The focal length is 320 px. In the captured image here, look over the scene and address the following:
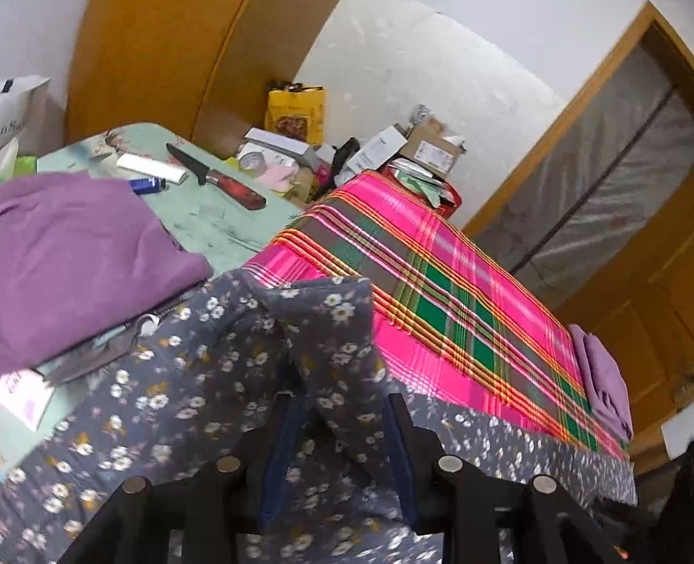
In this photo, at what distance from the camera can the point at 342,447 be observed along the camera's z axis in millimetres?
169

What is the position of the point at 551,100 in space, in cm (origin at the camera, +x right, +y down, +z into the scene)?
(77.6, -72.2, 89.7)

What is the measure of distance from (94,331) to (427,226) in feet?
1.492

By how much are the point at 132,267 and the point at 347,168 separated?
1.033 m

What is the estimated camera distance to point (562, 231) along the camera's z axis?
1403 millimetres

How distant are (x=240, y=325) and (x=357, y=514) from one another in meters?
0.132

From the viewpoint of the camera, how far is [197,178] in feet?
1.613

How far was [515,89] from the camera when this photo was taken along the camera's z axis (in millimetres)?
931

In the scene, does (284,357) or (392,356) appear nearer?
(284,357)

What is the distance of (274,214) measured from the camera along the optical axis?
52.1 centimetres

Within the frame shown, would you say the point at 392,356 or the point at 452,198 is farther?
the point at 452,198

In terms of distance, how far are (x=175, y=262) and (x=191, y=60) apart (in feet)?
2.369

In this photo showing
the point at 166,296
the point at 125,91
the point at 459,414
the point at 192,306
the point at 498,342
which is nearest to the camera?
the point at 192,306

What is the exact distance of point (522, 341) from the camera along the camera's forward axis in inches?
15.75

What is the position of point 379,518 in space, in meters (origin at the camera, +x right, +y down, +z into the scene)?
(0.019, 0.131, 0.143)

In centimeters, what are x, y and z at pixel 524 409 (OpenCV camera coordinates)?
(19.9, 13.6, 29.6)

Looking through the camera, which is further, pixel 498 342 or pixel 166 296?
pixel 498 342

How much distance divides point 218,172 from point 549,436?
618 millimetres

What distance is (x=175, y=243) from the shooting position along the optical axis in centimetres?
37.3

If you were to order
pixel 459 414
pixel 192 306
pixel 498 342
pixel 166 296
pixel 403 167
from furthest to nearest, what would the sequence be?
pixel 403 167, pixel 498 342, pixel 166 296, pixel 459 414, pixel 192 306

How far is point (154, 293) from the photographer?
0.938 feet

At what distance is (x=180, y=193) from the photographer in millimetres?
446

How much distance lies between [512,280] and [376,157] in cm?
76.0
